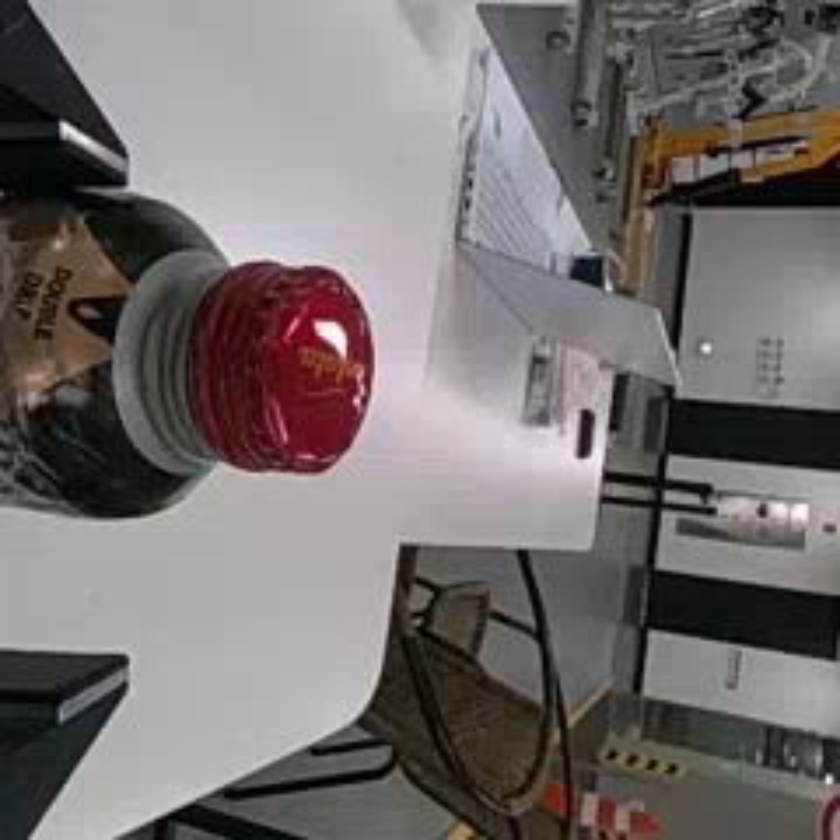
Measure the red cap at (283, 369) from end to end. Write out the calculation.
Physical size: about 3.5 cm
Edge pixels: (283, 267), (283, 470)
Apparent size = 470 - 267 = 203 px
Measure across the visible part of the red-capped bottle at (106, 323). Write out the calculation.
Physical size: about 5.9 cm
Edge pixels: (106, 197), (106, 516)
Apparent size = 516 - 197 = 319 px
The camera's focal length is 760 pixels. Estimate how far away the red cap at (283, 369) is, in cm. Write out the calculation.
Distance from the camera = focal length * physical size / apparent size = 760 * 3.5 / 203 = 13.1 cm
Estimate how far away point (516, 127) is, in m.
0.971
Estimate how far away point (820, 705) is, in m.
7.992
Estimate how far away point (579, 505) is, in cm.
159.2
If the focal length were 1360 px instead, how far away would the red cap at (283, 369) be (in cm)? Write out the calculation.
Distance from the camera = focal length * physical size / apparent size = 1360 * 3.5 / 203 = 23.4 cm
